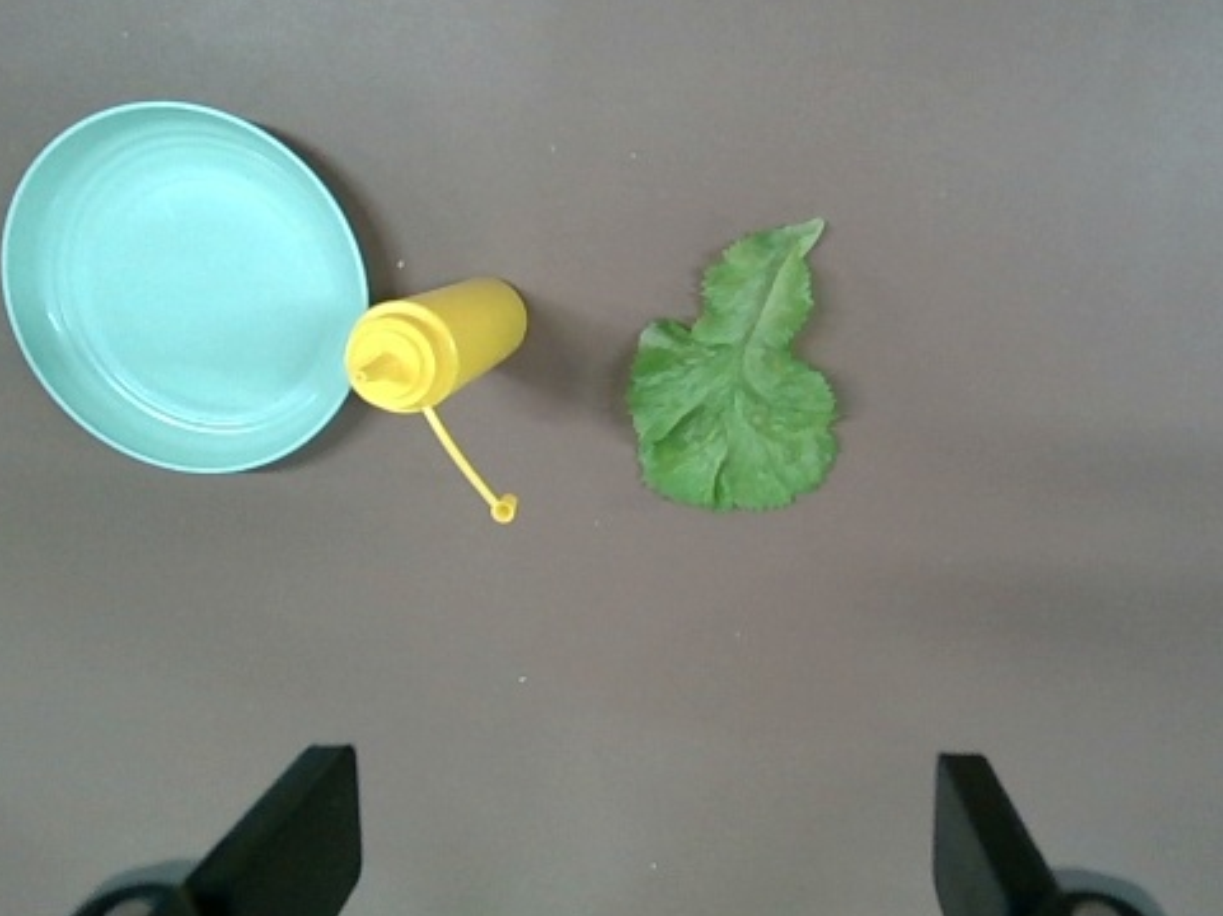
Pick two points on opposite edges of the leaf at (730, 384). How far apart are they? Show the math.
Physical span ≈ 14.2 cm
Edges: (721, 257), (739, 508)
Span in the image = sqrt((739 - 721)^2 + (508 - 257)^2) = 252 px
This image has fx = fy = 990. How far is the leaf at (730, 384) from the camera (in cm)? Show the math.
Depth = focal length * physical span / span in the image = 990 * 14.2 / 252 = 55.8 cm
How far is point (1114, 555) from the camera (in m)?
0.56
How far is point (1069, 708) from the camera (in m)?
0.59
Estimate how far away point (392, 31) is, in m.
0.51
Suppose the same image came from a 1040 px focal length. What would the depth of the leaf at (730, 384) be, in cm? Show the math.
Depth = focal length * physical span / span in the image = 1040 * 14.2 / 252 = 58.6 cm
